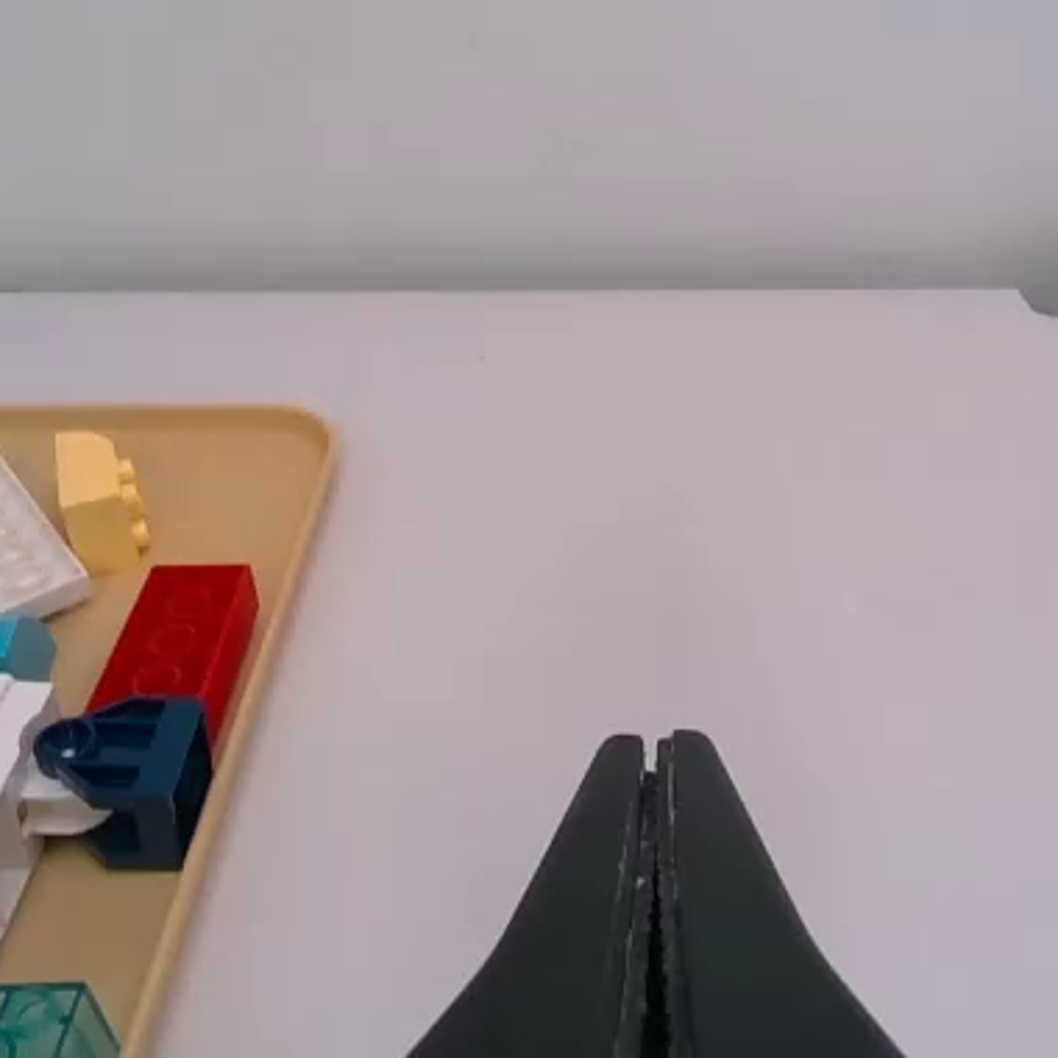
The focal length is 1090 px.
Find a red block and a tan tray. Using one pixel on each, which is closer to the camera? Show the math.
Red block: pixel (182, 647), depth ≈ 32.5 cm
Tan tray: pixel (232, 474), depth ≈ 42.5 cm
Depths: 32.5 < 42.5
Closer to the camera: red block
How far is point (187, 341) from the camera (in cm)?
51.3
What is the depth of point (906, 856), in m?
0.29
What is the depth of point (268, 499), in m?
0.41
